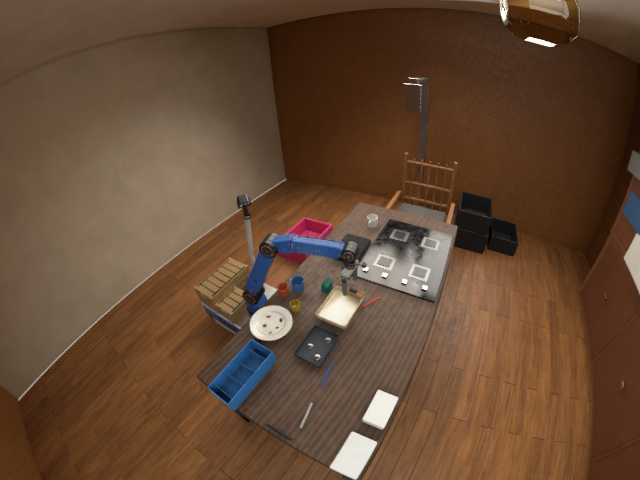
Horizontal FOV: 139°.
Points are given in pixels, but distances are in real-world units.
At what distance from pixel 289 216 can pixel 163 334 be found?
8.087ft

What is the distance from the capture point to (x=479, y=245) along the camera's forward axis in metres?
2.916

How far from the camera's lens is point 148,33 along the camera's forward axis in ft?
6.499

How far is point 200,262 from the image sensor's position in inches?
128.32

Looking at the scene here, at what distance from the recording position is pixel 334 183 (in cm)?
467.7

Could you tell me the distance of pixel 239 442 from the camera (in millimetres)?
1501

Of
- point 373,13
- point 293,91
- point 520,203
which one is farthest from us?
point 293,91

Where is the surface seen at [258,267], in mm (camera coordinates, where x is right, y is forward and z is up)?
(-402, 1690, -180)

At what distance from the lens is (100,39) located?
1452 millimetres

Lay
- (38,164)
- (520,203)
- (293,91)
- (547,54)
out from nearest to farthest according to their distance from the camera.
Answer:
(38,164) < (547,54) < (520,203) < (293,91)

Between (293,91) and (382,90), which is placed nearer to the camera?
(382,90)

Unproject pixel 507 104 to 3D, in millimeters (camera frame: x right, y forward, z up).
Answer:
(2389, 2461, 1726)

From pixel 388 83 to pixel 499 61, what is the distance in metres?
1.593

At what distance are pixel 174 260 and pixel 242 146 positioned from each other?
2083 millimetres

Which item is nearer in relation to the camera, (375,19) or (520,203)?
(375,19)

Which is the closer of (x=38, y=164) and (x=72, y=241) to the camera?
(x=38, y=164)

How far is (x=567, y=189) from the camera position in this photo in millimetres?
2481

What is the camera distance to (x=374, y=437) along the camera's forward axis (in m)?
0.924

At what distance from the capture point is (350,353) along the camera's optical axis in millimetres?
1303

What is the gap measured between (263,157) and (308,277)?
3.341m

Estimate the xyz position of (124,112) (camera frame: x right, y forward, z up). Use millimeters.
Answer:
(-2235, 2193, 1457)

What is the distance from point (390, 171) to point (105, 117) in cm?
399.7

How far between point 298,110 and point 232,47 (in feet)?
5.205
